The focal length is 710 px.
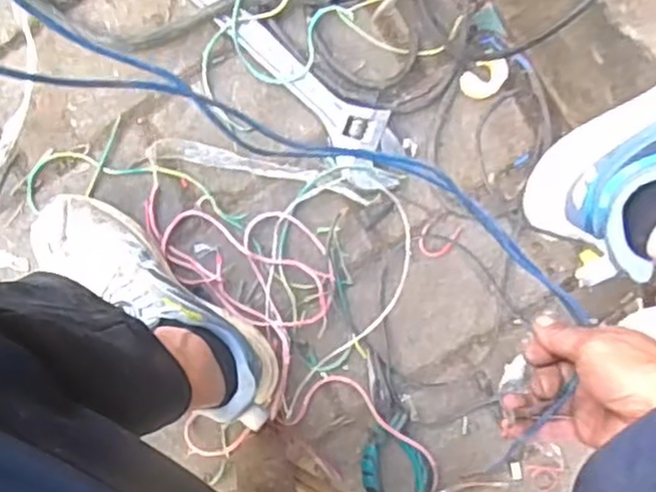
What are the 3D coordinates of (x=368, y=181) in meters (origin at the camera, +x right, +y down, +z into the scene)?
(0.032, -0.058, 0.726)

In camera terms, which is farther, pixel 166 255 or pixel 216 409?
pixel 166 255

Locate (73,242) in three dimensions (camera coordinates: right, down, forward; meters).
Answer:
(-0.232, -0.004, 0.626)

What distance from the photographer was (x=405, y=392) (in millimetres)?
748

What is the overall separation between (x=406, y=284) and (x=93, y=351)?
0.404 meters

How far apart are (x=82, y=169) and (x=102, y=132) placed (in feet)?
0.136

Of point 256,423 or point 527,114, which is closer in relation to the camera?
point 256,423

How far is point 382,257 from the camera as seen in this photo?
744 millimetres

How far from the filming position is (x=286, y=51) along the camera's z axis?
0.733 m

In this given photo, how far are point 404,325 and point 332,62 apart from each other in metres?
0.268

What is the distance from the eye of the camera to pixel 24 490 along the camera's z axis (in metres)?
0.243

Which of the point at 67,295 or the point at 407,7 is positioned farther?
the point at 407,7

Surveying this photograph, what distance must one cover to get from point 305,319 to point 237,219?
0.121 m

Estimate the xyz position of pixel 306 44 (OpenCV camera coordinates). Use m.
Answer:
(-0.027, -0.192, 0.737)

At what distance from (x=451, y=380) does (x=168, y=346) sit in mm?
330

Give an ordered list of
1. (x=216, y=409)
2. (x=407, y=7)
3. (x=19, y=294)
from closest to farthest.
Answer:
(x=19, y=294)
(x=216, y=409)
(x=407, y=7)

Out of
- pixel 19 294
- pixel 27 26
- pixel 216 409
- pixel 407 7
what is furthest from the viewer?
pixel 407 7

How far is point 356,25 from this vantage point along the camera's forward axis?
2.475 ft

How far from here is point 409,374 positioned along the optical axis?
0.752 meters

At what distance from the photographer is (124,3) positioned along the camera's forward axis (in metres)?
0.717

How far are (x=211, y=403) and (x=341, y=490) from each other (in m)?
0.207

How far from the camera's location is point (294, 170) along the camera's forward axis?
73.4cm

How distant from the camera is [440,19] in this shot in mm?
769
